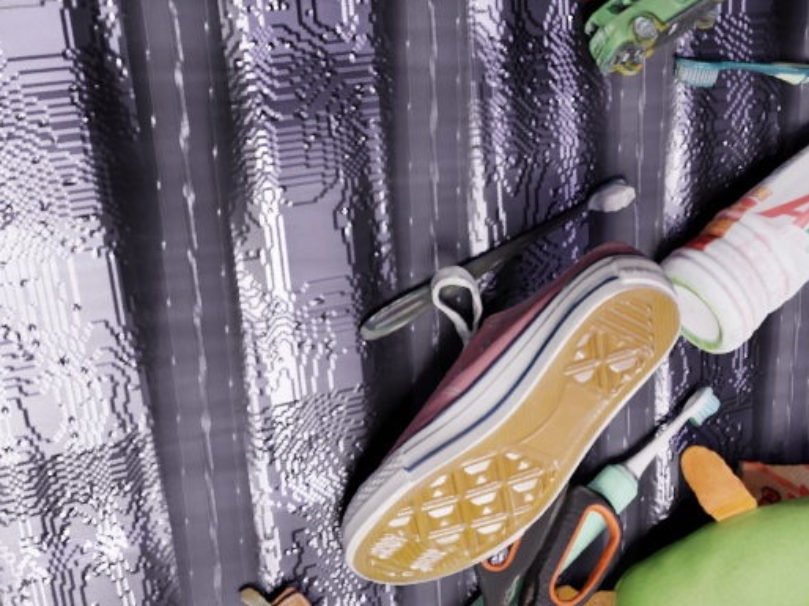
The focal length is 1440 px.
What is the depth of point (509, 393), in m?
0.744
